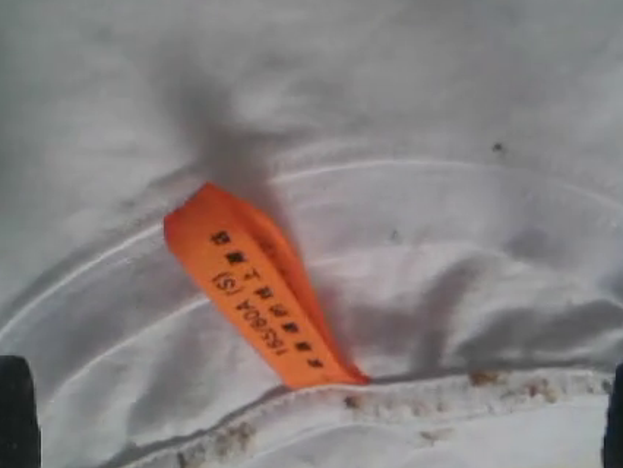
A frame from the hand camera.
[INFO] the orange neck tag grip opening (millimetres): 16
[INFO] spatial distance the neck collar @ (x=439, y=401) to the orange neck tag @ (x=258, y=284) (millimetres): 45
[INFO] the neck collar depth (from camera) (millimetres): 142
